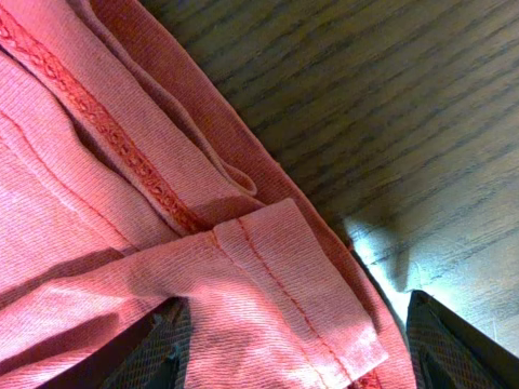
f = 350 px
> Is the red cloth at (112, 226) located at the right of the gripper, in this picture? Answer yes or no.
No
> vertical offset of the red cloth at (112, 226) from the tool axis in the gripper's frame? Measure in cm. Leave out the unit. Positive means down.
-2.7
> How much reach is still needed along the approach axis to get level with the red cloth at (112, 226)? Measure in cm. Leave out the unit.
0.5
